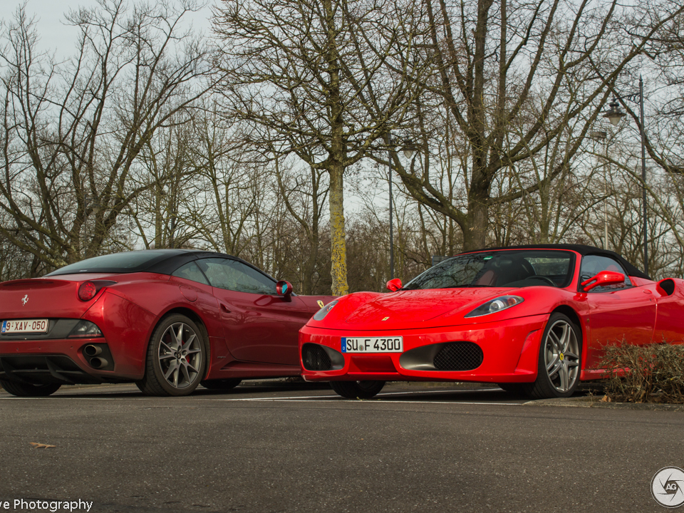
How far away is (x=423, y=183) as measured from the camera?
22.5 metres

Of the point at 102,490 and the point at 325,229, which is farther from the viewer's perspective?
the point at 325,229

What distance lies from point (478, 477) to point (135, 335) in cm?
430

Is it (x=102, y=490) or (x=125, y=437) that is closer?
(x=102, y=490)

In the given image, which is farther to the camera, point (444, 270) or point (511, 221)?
point (511, 221)

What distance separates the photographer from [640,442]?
3999 mm

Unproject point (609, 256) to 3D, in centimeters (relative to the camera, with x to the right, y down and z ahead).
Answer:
(253, 0, 809)

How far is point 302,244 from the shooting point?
4735cm

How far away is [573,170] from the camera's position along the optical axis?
807 inches

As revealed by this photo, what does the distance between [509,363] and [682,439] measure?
2078 millimetres

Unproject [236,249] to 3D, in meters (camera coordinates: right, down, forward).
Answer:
(-4.07, -0.29, 32.34)

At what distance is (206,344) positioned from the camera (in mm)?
7689

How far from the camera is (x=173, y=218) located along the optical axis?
87.0 feet

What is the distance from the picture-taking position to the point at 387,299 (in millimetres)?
7020

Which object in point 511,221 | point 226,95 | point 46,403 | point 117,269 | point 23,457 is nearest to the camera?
point 23,457

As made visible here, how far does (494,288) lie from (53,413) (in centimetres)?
354

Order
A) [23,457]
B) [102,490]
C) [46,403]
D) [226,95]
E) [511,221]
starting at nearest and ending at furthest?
[102,490], [23,457], [46,403], [226,95], [511,221]

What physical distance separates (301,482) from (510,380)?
133 inches

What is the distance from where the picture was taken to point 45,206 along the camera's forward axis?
33.1 meters

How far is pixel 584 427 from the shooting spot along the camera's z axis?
454 cm

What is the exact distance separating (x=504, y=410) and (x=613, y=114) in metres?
17.4

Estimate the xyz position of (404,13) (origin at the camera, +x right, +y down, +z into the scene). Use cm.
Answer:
(113, -441, 1534)

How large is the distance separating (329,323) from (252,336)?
1673mm
